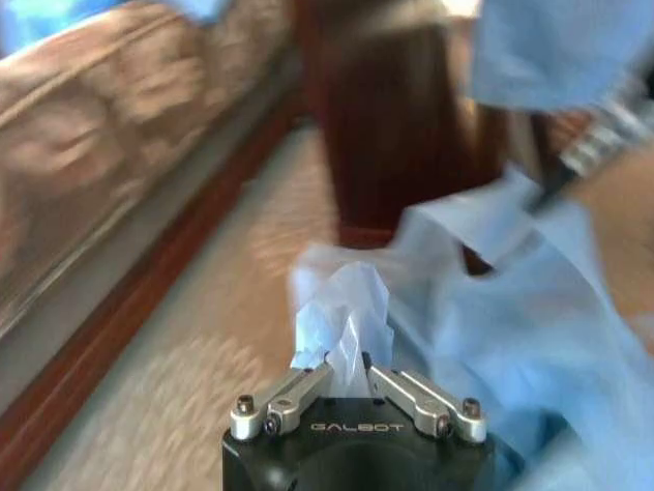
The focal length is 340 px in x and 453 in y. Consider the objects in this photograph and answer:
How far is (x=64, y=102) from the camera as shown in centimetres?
50.7

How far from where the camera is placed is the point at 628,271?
1.956 feet

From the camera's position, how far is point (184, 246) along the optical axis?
759mm

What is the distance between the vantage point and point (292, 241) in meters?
0.880

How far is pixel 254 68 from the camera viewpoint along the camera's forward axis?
2.688 ft

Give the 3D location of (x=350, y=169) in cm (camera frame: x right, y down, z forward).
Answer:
(4.7, -11.6, 68.7)

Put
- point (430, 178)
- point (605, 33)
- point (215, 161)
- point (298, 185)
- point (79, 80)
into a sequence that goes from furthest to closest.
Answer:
point (298, 185) → point (215, 161) → point (430, 178) → point (79, 80) → point (605, 33)

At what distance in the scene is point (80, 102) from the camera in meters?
0.522

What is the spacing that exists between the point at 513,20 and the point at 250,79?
0.570 meters

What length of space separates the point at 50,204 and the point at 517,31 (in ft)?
2.230

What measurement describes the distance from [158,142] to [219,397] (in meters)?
0.369

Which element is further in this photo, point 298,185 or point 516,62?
point 298,185

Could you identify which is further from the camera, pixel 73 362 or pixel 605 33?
pixel 73 362

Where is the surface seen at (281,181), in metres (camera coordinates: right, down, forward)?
(-0.147, -0.156, 1.100)

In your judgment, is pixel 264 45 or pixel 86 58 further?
pixel 264 45

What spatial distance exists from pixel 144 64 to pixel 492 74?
58.5 centimetres

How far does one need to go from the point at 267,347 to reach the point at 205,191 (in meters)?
0.338

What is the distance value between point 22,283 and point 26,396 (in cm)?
16.6

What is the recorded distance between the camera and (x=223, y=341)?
714 millimetres

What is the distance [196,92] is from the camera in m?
0.685

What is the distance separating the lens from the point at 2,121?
1.484ft

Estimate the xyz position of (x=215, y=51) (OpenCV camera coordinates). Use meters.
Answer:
(-0.241, -0.315, 0.730)

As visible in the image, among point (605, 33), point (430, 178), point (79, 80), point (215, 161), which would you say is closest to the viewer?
point (605, 33)
